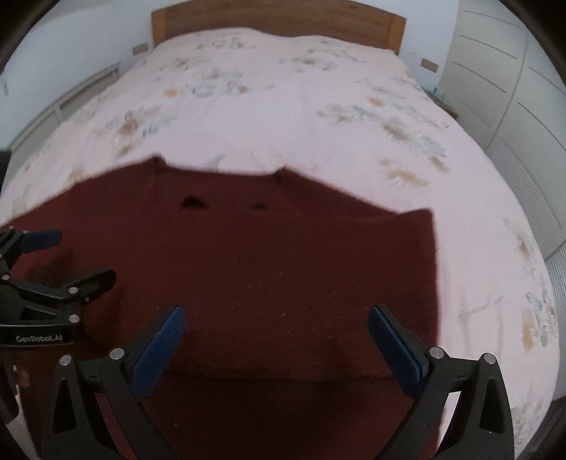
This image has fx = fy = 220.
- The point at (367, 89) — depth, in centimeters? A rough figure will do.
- Roughly 53 centimeters.
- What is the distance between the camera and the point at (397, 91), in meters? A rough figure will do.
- The camera is 0.58 meters from the point at (397, 91).
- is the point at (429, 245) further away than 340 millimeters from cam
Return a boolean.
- False
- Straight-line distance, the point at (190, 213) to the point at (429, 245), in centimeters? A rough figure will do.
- Roughly 24 centimeters.
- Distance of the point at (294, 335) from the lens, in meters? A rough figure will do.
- It's roughly 0.15 meters from the lens.
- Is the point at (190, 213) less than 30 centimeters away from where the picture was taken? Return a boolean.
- True
